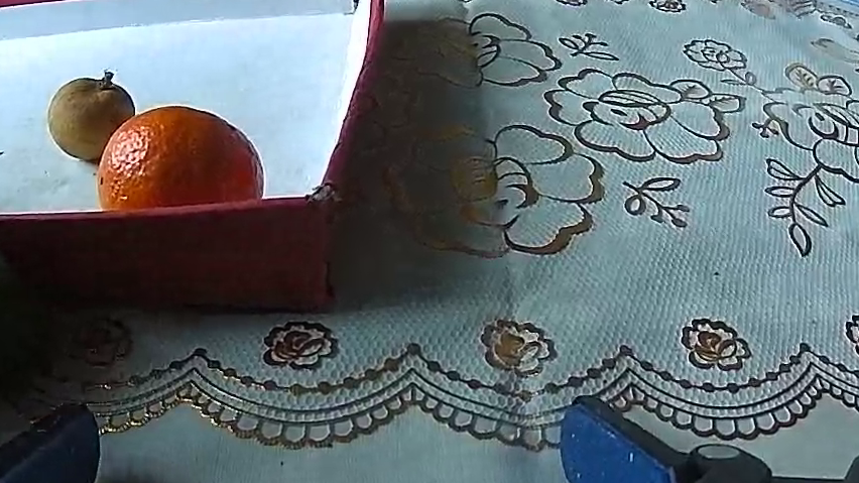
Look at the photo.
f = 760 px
Q: If a curtain were drawn across the photo starting from the right edge, would the orange at (182, 161) be hidden before the centre is?
A: no
Q: To spot the brown longan near the end of an edge-to-edge sweep of the photo, should the sweep begin at the right or left edge?
A: right
